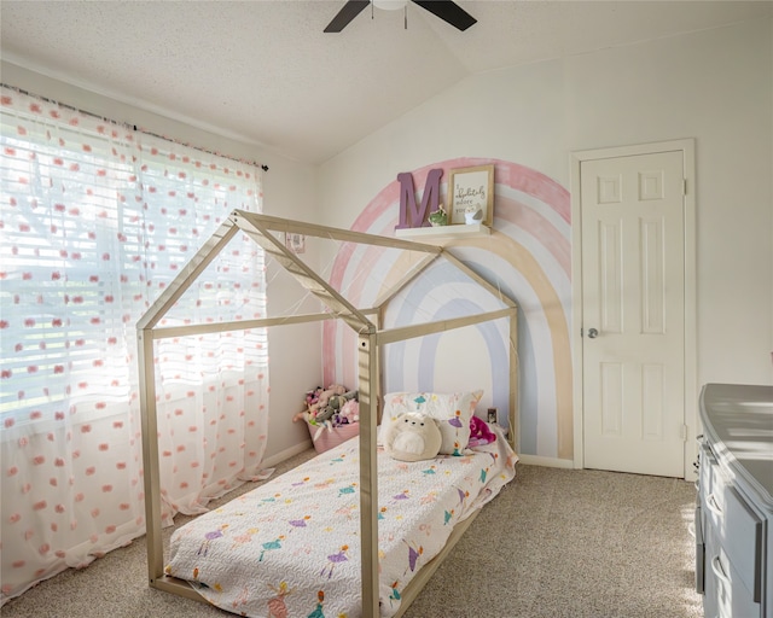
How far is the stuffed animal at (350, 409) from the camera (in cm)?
391.4
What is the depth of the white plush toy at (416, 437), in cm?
306.8
